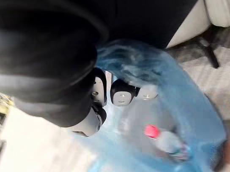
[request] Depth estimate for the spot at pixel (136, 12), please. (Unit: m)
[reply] 0.066 m
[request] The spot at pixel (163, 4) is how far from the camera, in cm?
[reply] 6.4 cm
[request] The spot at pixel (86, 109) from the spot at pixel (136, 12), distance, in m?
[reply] 0.060 m
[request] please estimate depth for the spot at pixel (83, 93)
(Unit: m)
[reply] 0.068 m
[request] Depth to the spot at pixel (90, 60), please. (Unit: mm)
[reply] 63 mm
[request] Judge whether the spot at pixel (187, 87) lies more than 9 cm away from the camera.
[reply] Yes
